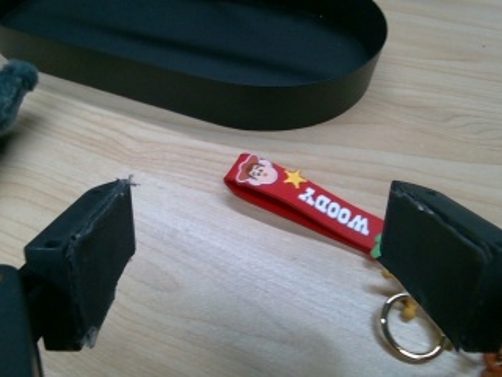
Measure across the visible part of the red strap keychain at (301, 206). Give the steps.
Physical size ≈ 2.0 cm
Opposite edges: (295, 222), (313, 182)
Size in pixels = √((313 − 295)² + (222 − 182)²) = 44 px
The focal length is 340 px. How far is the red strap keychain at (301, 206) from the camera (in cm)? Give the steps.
Depth = focal length × physical size ÷ size in pixels = 340 × 2.0 ÷ 44 = 15.5 cm
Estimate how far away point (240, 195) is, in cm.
16.1
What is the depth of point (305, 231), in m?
0.15
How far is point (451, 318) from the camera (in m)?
0.07
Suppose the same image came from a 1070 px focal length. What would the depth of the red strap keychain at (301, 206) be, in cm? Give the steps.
Depth = focal length × physical size ÷ size in pixels = 1070 × 2.0 ÷ 44 = 48.6 cm
